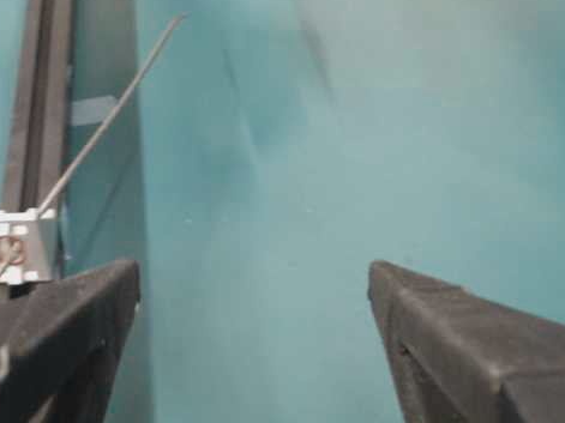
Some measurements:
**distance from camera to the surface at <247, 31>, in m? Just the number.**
0.407

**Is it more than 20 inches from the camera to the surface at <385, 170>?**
nope

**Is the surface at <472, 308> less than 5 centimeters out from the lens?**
nope

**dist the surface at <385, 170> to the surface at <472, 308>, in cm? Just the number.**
22.7

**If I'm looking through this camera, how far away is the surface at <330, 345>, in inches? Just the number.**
10.6

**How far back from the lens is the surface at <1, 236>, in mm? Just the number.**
217

